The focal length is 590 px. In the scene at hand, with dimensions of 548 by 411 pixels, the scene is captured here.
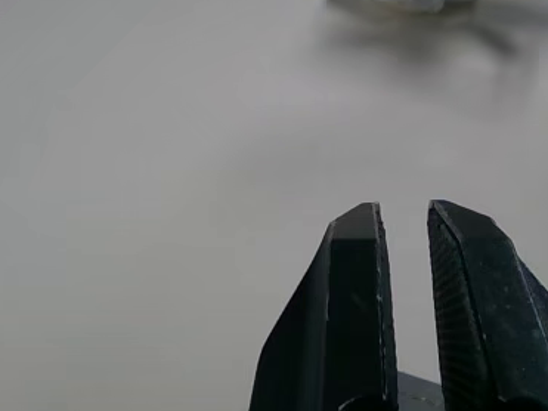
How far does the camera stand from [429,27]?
324mm

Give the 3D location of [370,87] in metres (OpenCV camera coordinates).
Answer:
(0.048, -0.059, 0.284)

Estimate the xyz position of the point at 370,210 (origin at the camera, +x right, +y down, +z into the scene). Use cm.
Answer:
(1.5, 0.1, 9.1)

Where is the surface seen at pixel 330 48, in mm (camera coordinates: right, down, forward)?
(31, -87, 315)

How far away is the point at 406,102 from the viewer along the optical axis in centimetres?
27.2

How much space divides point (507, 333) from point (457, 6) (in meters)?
0.319

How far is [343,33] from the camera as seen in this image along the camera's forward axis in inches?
12.85

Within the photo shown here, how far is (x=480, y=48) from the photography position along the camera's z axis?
301 mm

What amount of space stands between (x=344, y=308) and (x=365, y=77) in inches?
9.39

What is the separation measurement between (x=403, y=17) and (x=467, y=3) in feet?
0.143

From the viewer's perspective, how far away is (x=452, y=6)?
1.114 ft

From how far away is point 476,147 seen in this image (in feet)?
0.796

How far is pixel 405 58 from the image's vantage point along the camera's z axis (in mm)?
301

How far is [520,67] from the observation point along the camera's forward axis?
0.284 m

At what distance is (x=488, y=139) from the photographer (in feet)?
0.808
